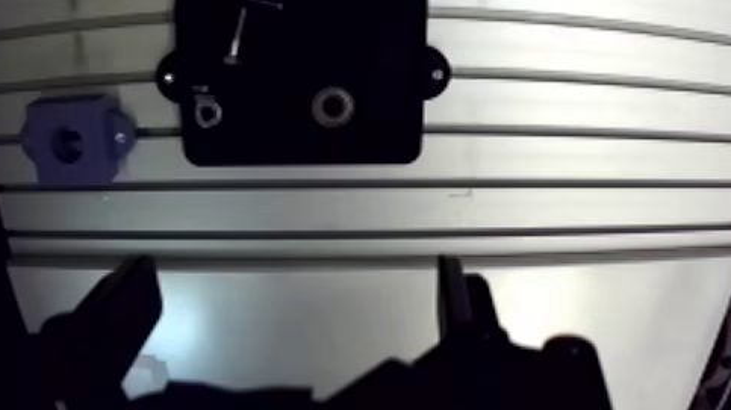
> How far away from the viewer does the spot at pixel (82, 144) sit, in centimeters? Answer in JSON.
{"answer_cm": 48.2}
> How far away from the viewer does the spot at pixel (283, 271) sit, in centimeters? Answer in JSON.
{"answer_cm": 53.2}
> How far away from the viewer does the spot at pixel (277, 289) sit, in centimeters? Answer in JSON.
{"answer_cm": 54.0}
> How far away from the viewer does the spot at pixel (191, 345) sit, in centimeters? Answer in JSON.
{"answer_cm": 56.4}
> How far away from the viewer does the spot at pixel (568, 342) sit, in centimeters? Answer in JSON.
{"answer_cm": 11.6}
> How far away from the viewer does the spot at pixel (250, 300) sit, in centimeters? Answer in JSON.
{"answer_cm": 54.4}
